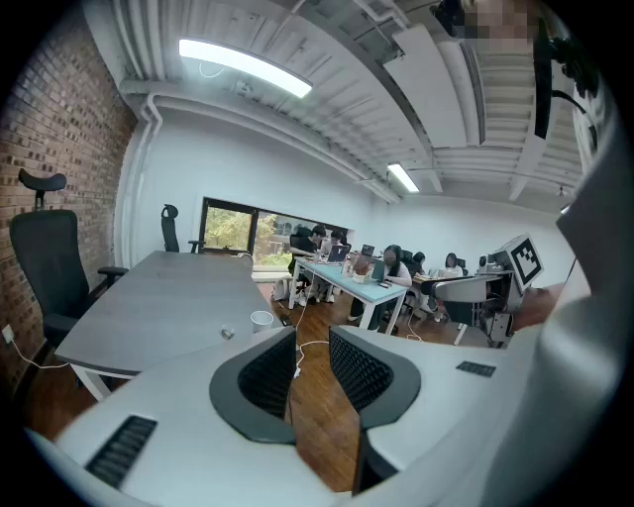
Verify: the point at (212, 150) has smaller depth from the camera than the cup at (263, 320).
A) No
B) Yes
A) No
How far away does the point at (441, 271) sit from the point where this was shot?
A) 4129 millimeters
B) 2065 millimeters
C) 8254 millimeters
B) 2065 millimeters
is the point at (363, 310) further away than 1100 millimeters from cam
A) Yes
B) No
A) Yes
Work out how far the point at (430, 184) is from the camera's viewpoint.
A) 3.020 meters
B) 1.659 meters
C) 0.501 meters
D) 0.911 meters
A) 3.020 meters
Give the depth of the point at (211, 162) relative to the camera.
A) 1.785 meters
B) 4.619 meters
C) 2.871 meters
A) 1.785 meters
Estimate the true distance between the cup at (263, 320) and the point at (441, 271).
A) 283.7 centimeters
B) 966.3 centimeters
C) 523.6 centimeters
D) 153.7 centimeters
A) 283.7 centimeters
